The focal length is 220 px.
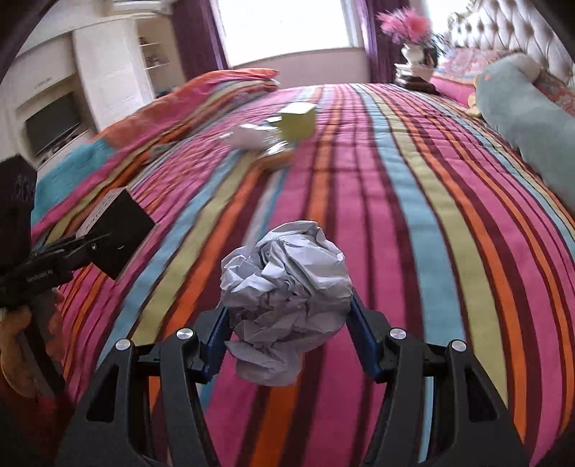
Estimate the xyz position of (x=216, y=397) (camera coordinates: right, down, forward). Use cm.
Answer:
(-4.9, 10.5, 11.2)

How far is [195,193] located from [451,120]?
63.6cm

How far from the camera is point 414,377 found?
0.166 feet

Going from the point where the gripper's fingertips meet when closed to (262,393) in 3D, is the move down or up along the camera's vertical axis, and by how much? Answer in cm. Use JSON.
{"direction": "down", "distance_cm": 6.0}

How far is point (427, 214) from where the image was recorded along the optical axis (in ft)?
0.637

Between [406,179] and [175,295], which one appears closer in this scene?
[175,295]

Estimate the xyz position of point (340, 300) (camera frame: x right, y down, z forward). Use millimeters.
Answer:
(22, 28, 94)

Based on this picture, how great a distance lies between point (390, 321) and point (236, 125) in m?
0.650

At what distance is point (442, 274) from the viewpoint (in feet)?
0.479

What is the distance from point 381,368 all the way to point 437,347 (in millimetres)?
29

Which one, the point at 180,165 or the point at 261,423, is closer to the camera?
the point at 261,423

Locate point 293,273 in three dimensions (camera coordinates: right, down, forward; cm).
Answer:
(0.1, 1.6, 9.5)

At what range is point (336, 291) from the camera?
0.093 m

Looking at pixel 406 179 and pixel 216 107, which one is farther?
pixel 216 107

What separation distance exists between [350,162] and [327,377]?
273 mm

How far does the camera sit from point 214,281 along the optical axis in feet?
0.610

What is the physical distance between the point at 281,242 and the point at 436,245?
146mm

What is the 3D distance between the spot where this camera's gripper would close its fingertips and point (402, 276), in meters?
0.088

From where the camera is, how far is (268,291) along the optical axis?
0.091m

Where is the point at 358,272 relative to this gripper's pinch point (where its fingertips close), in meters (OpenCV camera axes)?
(0.051, -0.009, 0.037)

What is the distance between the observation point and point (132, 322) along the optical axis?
0.529 ft

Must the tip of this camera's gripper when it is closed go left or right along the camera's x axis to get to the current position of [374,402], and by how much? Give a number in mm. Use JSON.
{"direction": "right", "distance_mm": 47}

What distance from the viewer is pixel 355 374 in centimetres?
11.2

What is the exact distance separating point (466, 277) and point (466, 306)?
0.028 metres

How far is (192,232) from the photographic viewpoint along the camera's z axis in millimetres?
245

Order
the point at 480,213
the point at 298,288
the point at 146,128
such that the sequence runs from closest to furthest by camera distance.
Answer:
the point at 298,288, the point at 480,213, the point at 146,128

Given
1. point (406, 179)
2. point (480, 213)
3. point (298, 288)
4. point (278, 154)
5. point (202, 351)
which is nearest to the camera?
point (202, 351)
